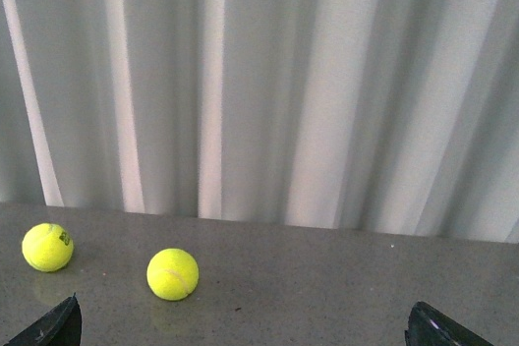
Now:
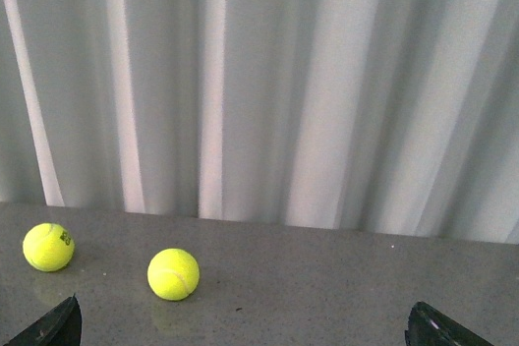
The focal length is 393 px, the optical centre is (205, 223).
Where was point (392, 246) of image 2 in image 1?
[392, 245]
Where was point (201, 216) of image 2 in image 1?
[201, 216]
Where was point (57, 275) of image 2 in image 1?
[56, 276]
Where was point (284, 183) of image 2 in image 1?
[284, 182]
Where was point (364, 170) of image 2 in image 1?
[363, 169]
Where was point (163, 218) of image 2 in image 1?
[162, 218]
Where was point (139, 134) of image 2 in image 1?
[138, 134]
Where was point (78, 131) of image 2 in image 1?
[77, 131]
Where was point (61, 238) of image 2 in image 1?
[60, 238]
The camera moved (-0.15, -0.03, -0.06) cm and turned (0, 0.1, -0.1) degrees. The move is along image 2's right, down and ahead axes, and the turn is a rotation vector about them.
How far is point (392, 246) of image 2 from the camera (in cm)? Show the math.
Same point in image 1: (392, 245)
Lens distortion: small
Without the rotation = (392, 245) rotated by (0, -0.1, 0.1) degrees = (391, 245)
Disparity in x = 391 − 392 = -1 px, too small to triangulate
Estimated depth ≈ 65.8 cm
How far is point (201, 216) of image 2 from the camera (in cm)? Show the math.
Same point in image 1: (201, 216)
Lens distortion: small
Without the rotation = (201, 216) rotated by (0, -0.1, 0.1) degrees = (200, 216)
Disparity in x = 200 − 201 = -1 px, too small to triangulate
Estimated depth ≈ 73.5 cm
